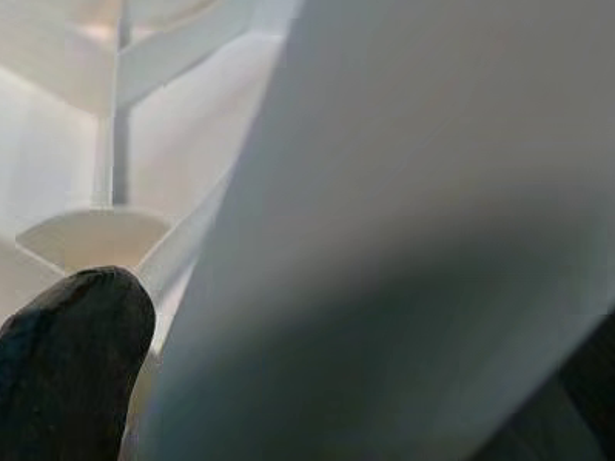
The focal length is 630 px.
1. Judging by depth only, is the spot at (193, 367) nearer to the viewer than the spot at (125, 307)?
Yep
2. i need the depth for the spot at (128, 347)
A rough figure will do. Say it as you would aloud.
Nine centimetres
3. Checking: how far is the spot at (191, 395) from the spot at (125, 307)? A rough figure will do. Say it as you would aloud.
Three centimetres
4. Please tell me the depth of the spot at (216, 447) as seen from the camera. A rough figure will do. Say it as you would aloud.
Seven centimetres
5. What's the distance to the spot at (97, 395) from the camera position? A rough figure will do. Say it as you would aloud.
Eight centimetres
